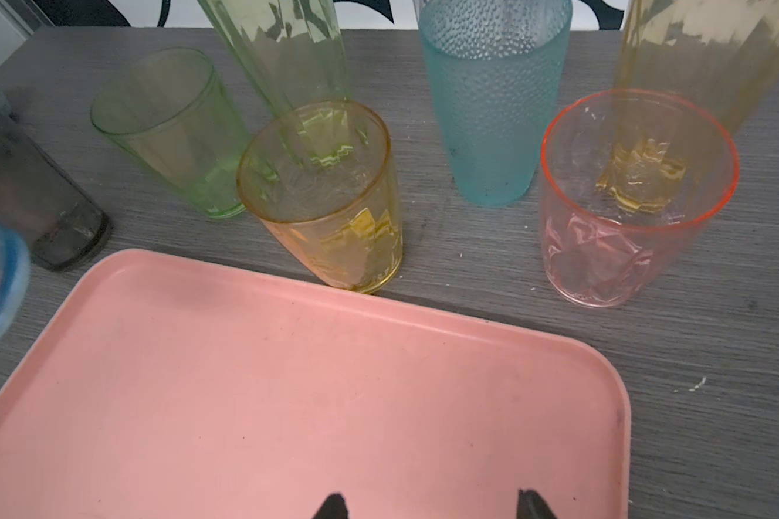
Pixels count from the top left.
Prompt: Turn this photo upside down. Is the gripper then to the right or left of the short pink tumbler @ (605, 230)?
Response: right

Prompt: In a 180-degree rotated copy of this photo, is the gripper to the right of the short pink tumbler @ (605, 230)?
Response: yes

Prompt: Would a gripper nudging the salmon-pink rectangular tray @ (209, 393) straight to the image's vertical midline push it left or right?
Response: right

